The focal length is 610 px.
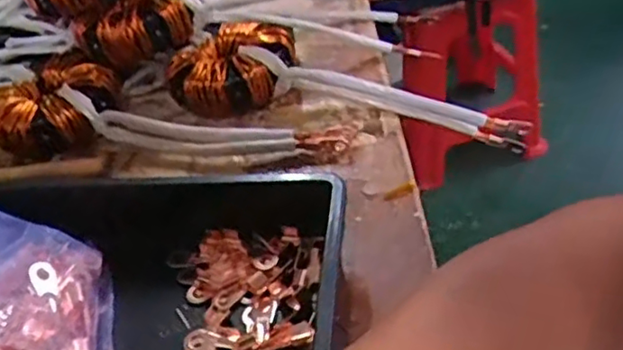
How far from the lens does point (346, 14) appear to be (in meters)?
0.746

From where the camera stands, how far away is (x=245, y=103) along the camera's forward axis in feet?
2.065

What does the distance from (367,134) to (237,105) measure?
13.5 centimetres

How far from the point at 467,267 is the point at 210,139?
0.363 meters

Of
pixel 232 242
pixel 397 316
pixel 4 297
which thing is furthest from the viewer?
pixel 232 242

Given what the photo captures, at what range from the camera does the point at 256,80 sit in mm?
618

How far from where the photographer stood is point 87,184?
1.636 ft

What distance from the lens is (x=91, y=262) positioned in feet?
1.551

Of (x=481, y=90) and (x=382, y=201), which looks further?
(x=481, y=90)

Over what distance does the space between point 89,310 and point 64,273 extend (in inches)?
1.30

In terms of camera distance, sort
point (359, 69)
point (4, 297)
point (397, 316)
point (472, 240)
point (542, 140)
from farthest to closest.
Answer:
point (542, 140) > point (472, 240) > point (359, 69) > point (4, 297) > point (397, 316)

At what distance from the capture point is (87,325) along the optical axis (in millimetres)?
428

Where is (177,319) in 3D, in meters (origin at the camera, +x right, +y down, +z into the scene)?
(-0.100, 0.107, 0.454)

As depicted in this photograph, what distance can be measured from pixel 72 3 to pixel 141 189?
0.748 ft

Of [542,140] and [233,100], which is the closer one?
[233,100]

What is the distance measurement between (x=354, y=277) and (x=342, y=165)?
0.439 feet

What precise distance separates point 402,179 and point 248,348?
0.689ft

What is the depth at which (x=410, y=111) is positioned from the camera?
615 mm

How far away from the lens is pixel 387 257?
0.480m

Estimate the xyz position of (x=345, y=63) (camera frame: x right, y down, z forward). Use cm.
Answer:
(4.1, -13.4, 73.5)

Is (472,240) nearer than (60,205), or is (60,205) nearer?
(60,205)

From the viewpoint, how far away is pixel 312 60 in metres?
0.741

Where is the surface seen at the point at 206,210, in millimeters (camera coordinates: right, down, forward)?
(-84, 29, 494)
